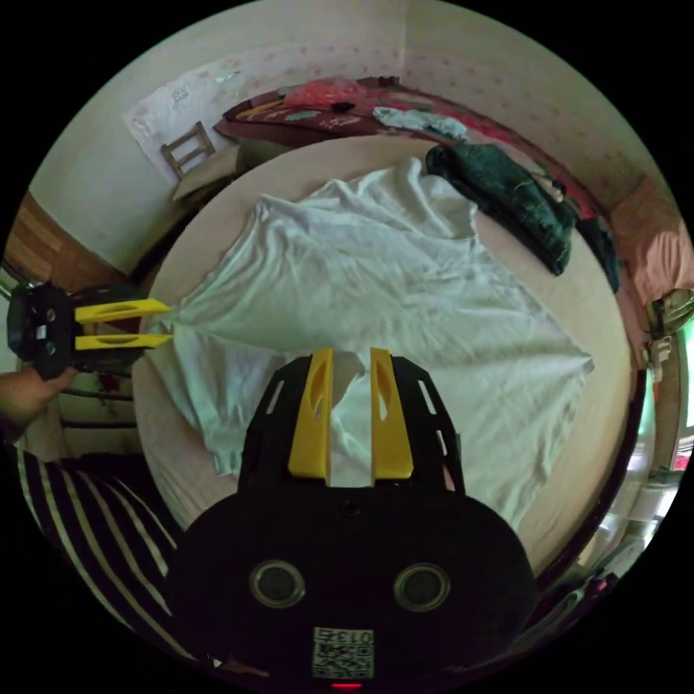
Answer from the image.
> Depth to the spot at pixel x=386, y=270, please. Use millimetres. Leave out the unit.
196
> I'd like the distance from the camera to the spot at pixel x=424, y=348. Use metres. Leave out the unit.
0.176
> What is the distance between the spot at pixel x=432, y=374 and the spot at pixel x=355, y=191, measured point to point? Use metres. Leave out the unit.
0.254
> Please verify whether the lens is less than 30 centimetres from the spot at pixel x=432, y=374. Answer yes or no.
yes
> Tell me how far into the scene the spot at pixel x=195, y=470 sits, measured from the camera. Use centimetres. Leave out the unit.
15.9
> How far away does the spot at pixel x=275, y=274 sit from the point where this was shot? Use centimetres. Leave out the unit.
19.8
